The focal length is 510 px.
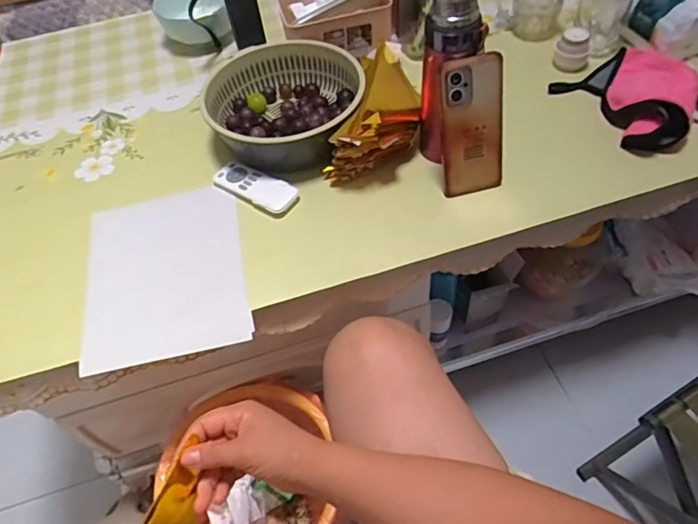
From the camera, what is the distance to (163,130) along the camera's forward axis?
80.1 cm

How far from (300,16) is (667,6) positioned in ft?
1.757

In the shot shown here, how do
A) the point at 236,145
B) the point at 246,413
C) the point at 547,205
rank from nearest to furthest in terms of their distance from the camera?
the point at 246,413, the point at 236,145, the point at 547,205

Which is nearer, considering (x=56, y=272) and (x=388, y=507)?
(x=388, y=507)

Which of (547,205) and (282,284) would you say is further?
(547,205)

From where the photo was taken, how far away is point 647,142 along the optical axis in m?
0.633

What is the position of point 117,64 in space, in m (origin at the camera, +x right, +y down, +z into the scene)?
(-0.414, -0.353, 0.916)

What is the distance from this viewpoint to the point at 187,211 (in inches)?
27.26

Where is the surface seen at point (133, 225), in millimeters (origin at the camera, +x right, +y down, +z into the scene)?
(-290, -49, 688)

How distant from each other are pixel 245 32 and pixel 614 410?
99.4 centimetres

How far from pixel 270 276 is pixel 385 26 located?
0.449 meters

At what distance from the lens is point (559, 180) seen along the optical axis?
2.877 ft

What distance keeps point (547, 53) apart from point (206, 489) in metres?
0.775

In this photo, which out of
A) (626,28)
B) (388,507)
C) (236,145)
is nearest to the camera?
(388,507)

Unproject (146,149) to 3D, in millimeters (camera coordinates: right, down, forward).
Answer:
(-310, -172, 781)

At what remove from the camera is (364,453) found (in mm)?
441

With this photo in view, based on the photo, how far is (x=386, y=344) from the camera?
52.8 cm

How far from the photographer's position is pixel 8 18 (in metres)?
1.376

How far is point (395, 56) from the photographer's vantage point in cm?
69.7

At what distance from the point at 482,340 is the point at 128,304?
2.080ft

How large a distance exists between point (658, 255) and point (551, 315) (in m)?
0.219

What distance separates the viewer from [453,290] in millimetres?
856

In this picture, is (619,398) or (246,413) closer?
(246,413)
